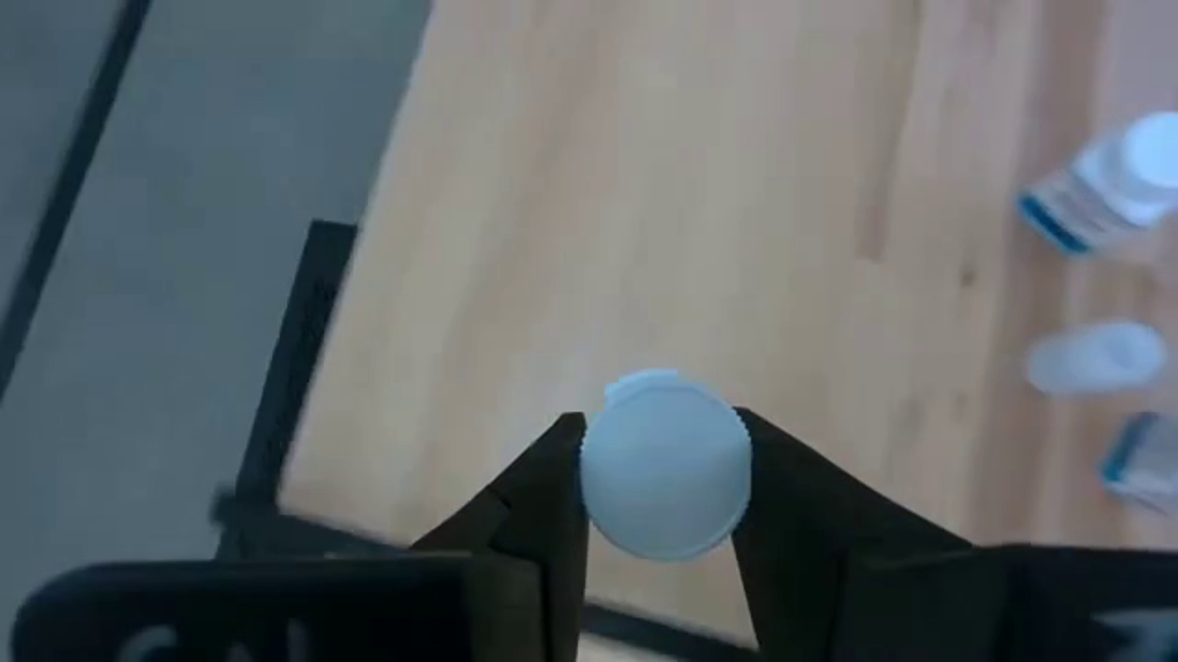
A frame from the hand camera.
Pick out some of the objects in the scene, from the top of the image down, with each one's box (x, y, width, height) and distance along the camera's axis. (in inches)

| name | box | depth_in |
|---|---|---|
| white plastic vial | [1018, 112, 160, 142] | 11.5 |
| white plastic vial | [1025, 320, 144, 75] | 11.3 |

